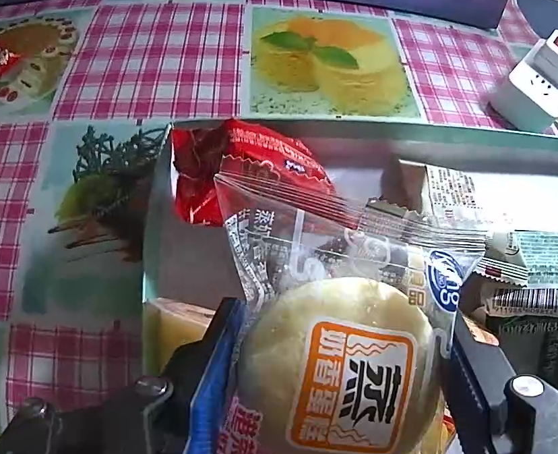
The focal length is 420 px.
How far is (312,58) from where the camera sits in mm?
279

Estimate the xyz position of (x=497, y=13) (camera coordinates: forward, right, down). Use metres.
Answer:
(0.315, 0.203, -0.204)

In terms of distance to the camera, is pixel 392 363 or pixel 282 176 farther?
pixel 282 176

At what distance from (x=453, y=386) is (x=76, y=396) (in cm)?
16.7

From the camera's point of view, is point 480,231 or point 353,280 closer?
point 353,280

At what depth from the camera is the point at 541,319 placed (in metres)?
0.171

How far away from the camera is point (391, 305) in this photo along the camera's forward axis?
9.6cm

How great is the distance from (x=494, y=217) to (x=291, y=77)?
0.527 feet

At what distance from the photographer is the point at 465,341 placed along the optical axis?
90 mm

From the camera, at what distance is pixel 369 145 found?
0.762 feet

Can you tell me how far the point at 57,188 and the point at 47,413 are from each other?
0.575 feet

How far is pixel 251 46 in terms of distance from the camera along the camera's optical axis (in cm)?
27.7

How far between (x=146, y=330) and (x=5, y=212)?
4.98 inches

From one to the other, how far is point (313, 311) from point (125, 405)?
0.046 meters

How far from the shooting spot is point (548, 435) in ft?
0.183

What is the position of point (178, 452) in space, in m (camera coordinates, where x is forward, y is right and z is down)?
(0.068, -0.020, 0.042)

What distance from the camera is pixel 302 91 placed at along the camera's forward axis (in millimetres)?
263

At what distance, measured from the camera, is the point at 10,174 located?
0.706ft

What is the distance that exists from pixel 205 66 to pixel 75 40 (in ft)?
0.370

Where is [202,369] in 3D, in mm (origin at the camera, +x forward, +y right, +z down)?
(86, -17, 31)

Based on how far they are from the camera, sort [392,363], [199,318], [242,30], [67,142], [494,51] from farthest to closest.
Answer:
[494,51]
[242,30]
[67,142]
[199,318]
[392,363]

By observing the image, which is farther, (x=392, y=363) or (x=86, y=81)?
(x=86, y=81)

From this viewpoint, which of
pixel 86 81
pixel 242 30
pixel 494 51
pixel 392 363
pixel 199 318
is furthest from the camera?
pixel 494 51
